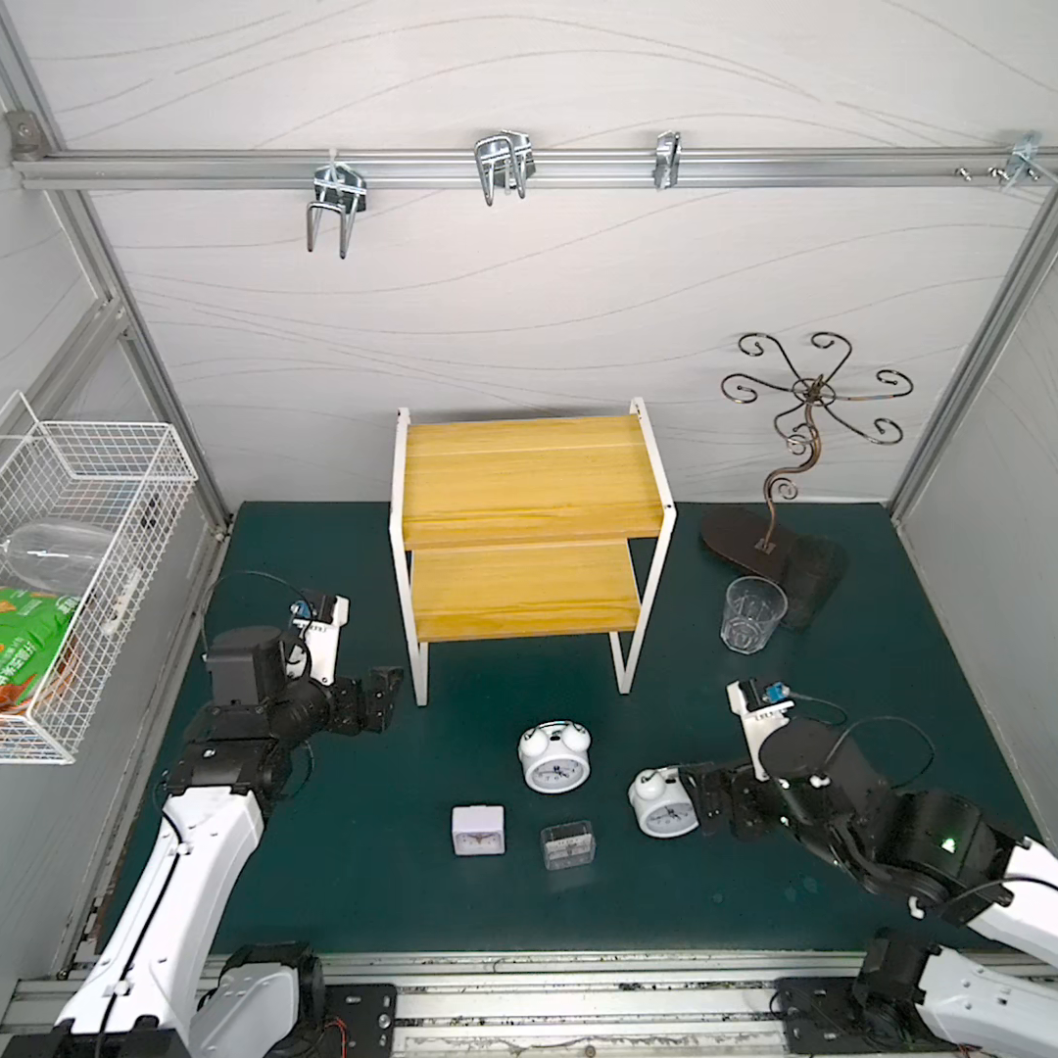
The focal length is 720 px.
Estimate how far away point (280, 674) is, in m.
0.643
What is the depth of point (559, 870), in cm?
84.7
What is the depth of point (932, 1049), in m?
0.731
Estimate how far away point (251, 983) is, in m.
0.604
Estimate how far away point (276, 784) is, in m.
0.586
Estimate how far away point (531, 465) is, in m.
0.822
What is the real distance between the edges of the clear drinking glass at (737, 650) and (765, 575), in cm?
11.7
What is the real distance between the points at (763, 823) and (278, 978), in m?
0.447
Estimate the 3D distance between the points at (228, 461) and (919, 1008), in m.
1.140
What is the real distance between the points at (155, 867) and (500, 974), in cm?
44.4
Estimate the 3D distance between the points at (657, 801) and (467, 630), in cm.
30.1
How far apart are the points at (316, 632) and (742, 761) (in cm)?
43.0
